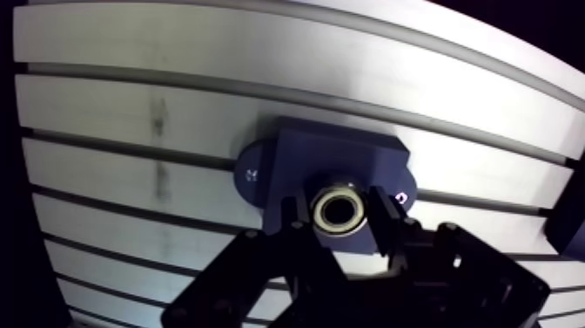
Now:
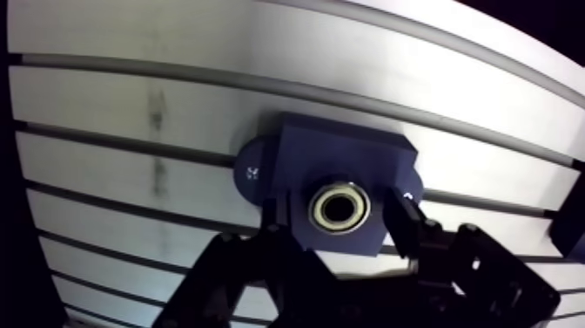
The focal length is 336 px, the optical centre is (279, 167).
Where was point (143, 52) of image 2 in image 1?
[145, 61]
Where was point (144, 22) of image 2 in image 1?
[146, 32]
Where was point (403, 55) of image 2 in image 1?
[394, 60]
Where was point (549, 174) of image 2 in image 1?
[542, 172]
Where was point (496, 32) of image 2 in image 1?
[485, 36]
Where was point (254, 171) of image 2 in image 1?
[253, 173]
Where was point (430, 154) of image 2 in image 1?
[423, 155]
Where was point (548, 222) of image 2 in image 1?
[543, 220]
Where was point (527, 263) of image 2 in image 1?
[520, 261]
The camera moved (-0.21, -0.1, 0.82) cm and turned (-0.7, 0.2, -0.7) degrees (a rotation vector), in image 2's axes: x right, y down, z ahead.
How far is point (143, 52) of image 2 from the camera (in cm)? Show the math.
Same point in image 1: (145, 61)
Lens distortion: too large to triangulate
Estimated depth: about 17.0 cm
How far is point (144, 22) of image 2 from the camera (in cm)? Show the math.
Same point in image 1: (146, 32)
Lens distortion: too large to triangulate
Estimated depth: about 16.2 cm
